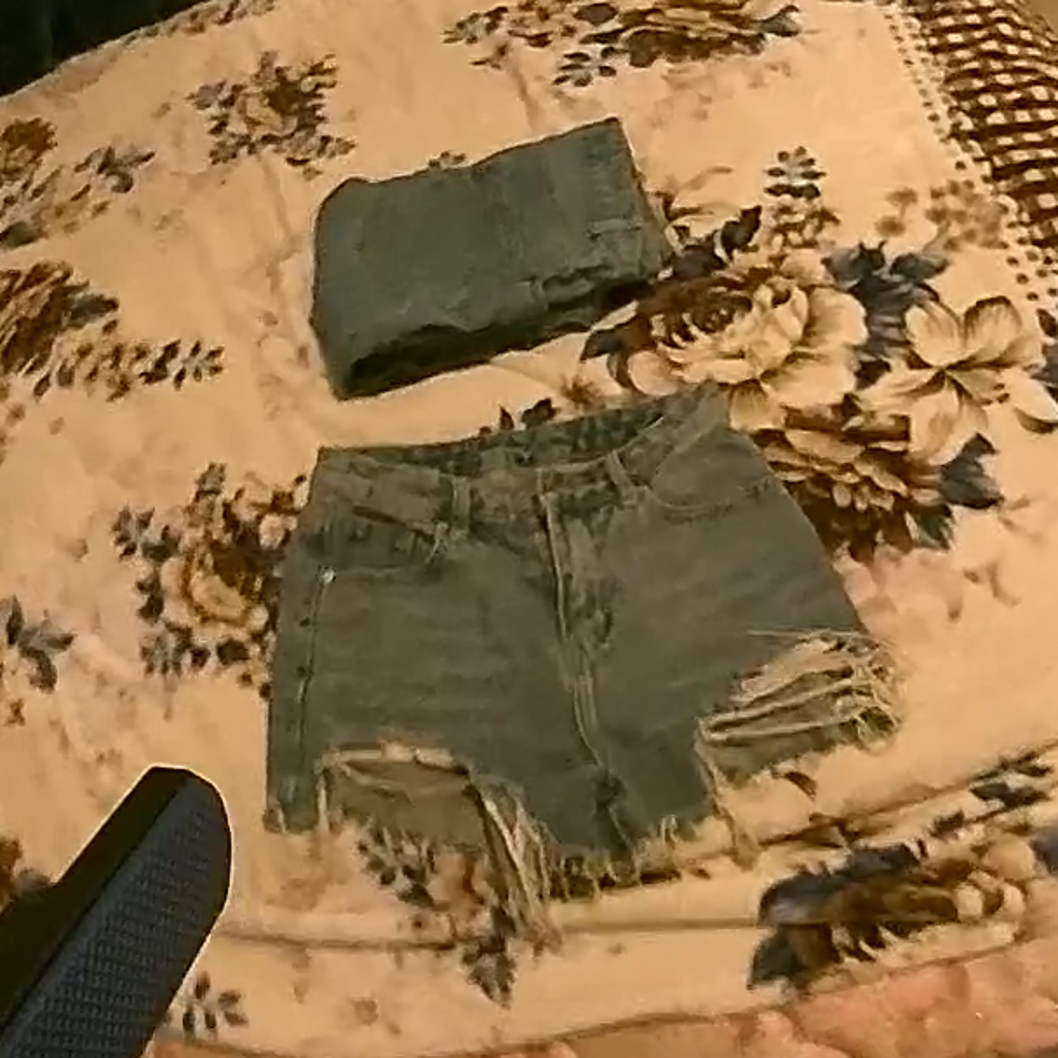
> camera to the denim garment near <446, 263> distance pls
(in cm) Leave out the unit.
87.8
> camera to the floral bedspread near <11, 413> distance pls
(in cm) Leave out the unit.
89.7
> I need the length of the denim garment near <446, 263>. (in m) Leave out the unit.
0.308
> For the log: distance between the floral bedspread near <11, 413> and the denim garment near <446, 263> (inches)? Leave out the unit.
18.4
